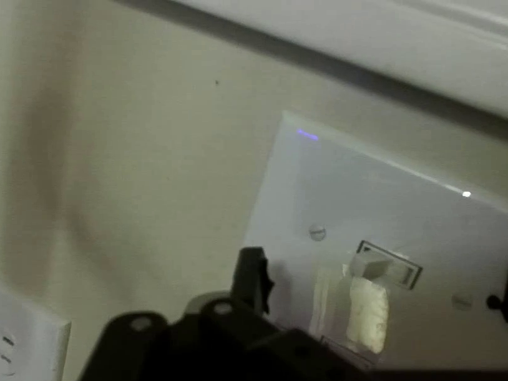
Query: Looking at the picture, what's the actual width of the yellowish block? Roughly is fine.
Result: 16 mm
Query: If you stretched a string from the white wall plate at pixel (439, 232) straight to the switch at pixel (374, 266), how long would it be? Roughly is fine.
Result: 28 mm
